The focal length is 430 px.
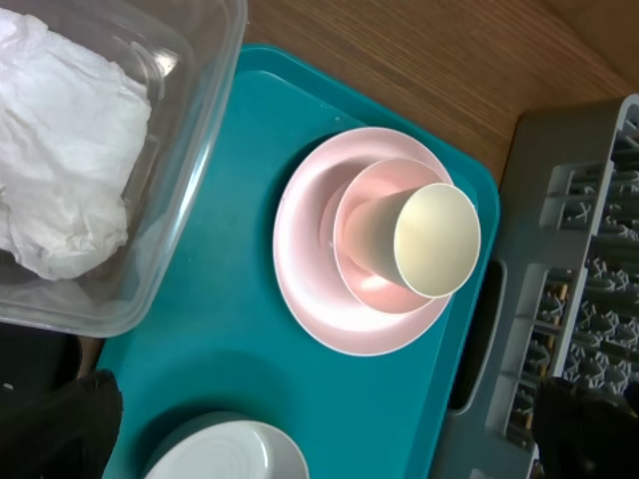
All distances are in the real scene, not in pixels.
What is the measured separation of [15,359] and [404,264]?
0.804ft

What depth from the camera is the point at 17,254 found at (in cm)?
23.0

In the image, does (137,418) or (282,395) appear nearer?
(137,418)

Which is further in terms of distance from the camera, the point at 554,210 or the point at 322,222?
the point at 554,210

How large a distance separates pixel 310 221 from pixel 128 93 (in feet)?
0.497

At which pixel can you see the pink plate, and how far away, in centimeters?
(300,266), 33.4 centimeters

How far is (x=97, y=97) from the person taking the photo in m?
0.247

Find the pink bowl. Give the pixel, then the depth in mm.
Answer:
(384, 296), 329 mm

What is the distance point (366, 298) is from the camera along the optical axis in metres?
0.318

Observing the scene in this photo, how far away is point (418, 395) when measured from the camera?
16.05 inches

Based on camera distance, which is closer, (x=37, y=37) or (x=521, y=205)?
(x=37, y=37)

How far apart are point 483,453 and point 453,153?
26.9 centimetres

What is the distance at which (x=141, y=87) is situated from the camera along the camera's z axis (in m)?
0.268

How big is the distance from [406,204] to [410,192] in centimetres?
1.1

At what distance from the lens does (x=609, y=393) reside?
501mm

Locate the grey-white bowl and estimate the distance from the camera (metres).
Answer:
[234,457], 0.325 metres

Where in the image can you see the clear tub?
(189,159)

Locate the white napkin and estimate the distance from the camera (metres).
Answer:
(28, 133), 0.231 metres

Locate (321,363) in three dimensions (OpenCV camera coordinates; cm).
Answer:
(0.2, 10.3, 35.9)

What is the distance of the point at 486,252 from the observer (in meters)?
0.419

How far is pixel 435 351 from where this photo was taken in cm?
41.4

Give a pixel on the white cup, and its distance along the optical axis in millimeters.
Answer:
(437, 240), 289 millimeters

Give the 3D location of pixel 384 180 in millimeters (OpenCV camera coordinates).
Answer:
(50, -46, 332)
